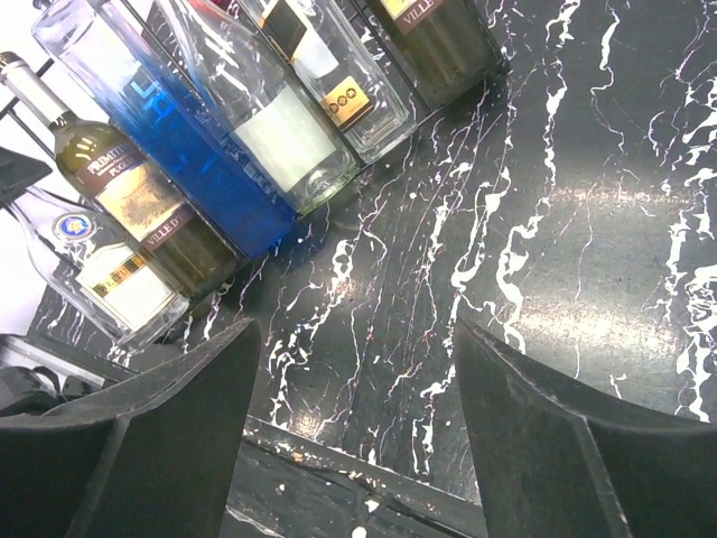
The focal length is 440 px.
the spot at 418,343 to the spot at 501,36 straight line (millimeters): 323
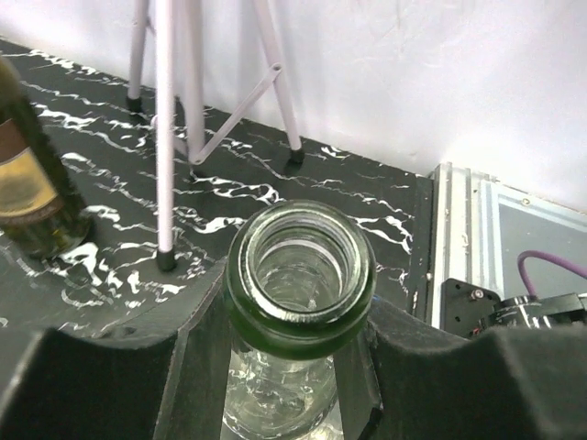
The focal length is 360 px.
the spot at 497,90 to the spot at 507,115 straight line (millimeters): 42
